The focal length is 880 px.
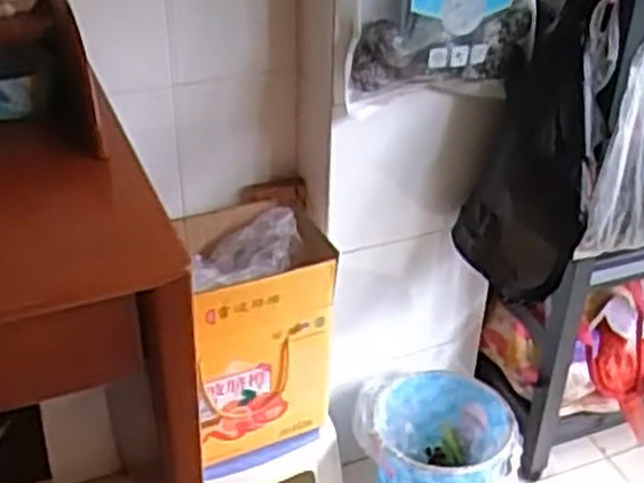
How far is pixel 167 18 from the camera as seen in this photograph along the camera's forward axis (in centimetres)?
115.7

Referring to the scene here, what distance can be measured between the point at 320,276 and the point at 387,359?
0.437 meters

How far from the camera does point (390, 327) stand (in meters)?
1.545

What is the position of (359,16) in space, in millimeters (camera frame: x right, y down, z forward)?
(50, -295, 1162)

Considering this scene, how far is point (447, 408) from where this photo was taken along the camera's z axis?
1510 millimetres

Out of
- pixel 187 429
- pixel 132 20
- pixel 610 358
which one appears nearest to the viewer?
pixel 187 429

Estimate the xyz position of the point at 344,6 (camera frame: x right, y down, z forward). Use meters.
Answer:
(0.030, -0.308, 1.162)

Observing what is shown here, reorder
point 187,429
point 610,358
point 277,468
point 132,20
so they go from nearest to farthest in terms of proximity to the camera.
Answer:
point 187,429 → point 132,20 → point 277,468 → point 610,358

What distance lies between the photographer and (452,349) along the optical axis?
157.8 centimetres

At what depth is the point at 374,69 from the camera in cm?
115.0

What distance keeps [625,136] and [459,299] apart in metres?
0.440

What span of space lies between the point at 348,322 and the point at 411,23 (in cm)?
56.6

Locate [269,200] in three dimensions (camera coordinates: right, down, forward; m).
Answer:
(-0.078, -0.060, 1.314)

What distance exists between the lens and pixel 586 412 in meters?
1.524

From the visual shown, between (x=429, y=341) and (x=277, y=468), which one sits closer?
(x=277, y=468)

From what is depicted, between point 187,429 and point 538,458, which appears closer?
point 187,429

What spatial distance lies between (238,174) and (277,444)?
417mm

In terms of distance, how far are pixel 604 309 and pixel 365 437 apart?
1.492ft

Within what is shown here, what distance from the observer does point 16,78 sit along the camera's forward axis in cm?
97.9

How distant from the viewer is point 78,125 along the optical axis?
0.962 meters

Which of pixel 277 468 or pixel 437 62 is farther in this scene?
pixel 277 468

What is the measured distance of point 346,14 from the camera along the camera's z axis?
45.88 inches

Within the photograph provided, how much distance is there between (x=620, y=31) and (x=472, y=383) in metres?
0.637
